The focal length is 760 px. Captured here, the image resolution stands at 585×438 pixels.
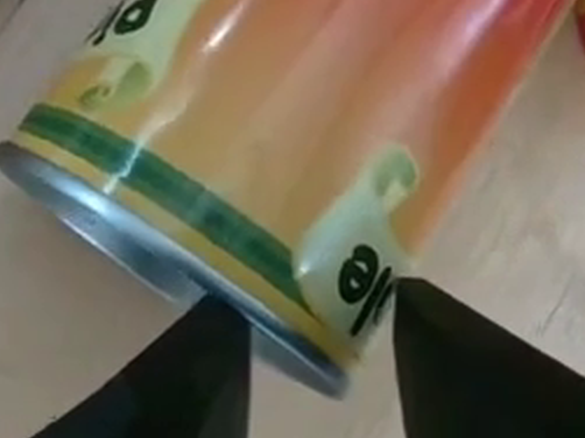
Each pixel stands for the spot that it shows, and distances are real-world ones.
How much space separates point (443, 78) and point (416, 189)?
0.016 meters

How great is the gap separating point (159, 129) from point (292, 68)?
19 mm

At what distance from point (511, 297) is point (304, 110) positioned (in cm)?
10.5

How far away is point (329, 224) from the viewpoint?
0.098m

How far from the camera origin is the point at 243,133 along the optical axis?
93 mm

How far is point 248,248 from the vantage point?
0.093 m

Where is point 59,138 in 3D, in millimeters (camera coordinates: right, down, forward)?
(-29, -10, 93)

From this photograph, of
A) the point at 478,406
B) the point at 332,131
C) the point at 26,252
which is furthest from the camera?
the point at 26,252

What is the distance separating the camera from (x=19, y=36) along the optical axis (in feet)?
0.473

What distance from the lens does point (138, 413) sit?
6.7cm

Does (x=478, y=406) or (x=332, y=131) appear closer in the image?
(x=478, y=406)

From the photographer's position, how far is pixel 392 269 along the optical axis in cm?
10.6

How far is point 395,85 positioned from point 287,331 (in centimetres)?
3.6

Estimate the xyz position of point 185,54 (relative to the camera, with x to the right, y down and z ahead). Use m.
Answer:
(-0.014, -0.021, 0.094)

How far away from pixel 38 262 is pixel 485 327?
0.295 ft

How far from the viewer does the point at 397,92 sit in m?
0.101

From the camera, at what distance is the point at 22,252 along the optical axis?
0.143m

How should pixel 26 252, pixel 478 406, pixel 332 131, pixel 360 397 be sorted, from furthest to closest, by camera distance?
pixel 360 397
pixel 26 252
pixel 332 131
pixel 478 406

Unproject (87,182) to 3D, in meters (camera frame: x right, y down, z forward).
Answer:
(-0.025, -0.004, 0.090)

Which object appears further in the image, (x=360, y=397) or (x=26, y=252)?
(x=360, y=397)

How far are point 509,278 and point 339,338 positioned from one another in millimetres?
94

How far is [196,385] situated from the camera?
7.2 centimetres
